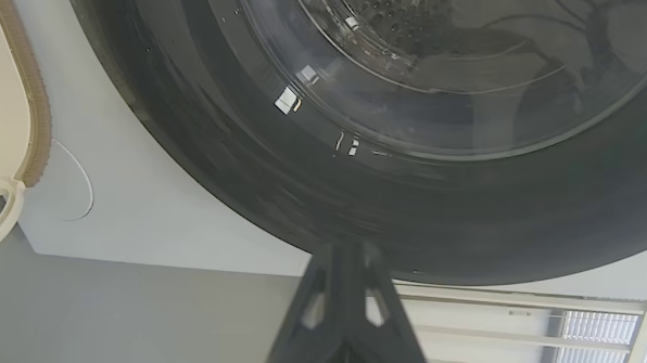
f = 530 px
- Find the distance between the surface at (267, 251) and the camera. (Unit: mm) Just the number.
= 517
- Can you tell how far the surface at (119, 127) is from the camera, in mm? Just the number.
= 462
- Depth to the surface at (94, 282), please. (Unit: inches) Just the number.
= 28.3
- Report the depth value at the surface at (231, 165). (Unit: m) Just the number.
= 0.393
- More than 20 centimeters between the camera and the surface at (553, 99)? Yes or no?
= Yes
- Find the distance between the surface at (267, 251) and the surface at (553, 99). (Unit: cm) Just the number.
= 29.4
